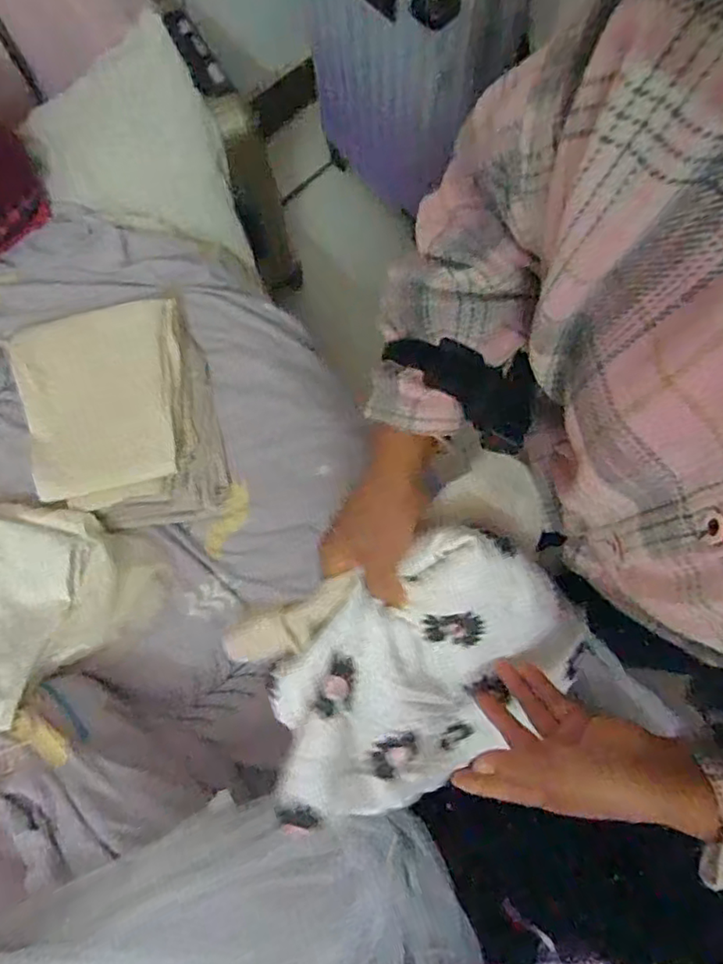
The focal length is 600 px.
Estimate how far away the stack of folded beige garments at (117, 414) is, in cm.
85.3
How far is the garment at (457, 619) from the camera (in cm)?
49.5
